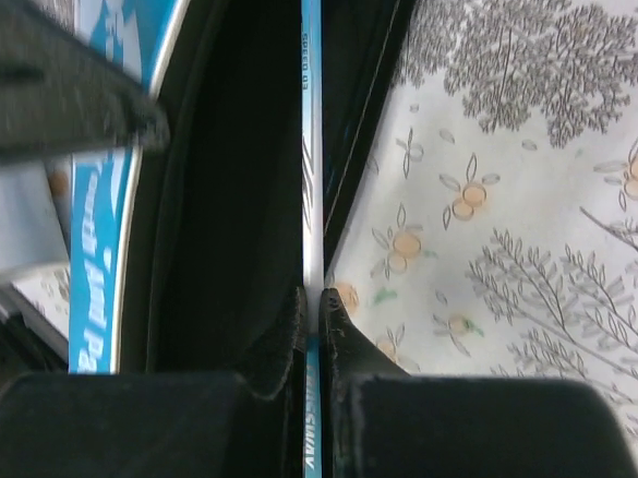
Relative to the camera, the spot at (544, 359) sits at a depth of 17.7 cm.
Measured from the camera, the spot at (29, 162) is 11.8 cm away.
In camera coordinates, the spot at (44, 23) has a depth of 10.9 cm.
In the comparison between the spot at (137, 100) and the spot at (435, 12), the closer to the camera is the spot at (137, 100).
